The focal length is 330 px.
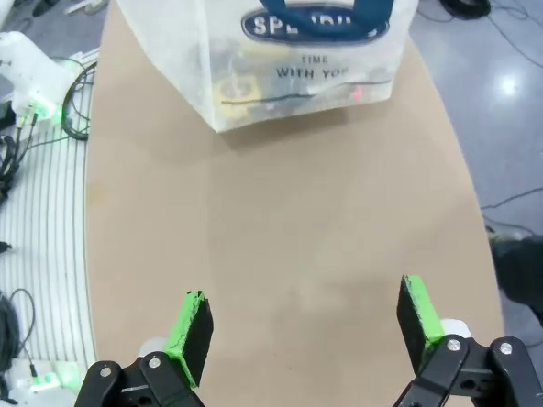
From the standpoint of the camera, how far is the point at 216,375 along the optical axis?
322 millimetres

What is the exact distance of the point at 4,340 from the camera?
1.235ft

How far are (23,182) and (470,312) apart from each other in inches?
28.08

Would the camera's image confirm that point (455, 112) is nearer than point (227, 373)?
No

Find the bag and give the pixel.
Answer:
(296, 74)

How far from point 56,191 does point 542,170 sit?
4.948 ft

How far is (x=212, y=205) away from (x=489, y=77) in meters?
1.346

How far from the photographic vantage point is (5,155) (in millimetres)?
470

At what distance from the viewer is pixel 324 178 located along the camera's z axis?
0.379 m

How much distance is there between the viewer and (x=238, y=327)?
1.107 ft

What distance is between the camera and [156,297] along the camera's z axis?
1.157 ft

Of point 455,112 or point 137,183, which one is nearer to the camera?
point 137,183

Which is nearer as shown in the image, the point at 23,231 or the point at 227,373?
the point at 227,373

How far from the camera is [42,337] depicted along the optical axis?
39.5cm

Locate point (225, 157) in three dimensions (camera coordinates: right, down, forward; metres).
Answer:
(-0.056, -0.056, 0.400)

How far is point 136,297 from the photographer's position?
13.95 inches

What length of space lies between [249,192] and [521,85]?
4.682 feet

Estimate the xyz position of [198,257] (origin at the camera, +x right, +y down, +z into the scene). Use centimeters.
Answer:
(-8.2, 6.0, 36.4)
